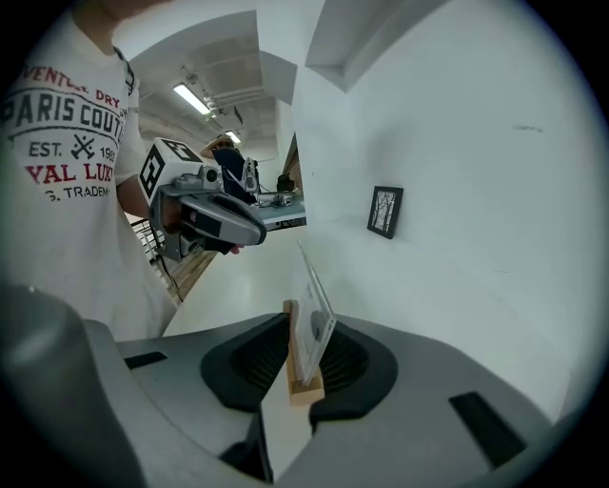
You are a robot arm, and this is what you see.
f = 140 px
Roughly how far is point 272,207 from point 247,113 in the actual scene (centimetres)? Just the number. 340.9
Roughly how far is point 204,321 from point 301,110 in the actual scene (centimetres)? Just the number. 82.0
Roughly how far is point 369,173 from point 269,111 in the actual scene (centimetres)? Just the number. 413.7
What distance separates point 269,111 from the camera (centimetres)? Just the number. 291.9
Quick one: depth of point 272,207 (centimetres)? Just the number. 129.7
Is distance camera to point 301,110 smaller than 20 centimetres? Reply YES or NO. NO.
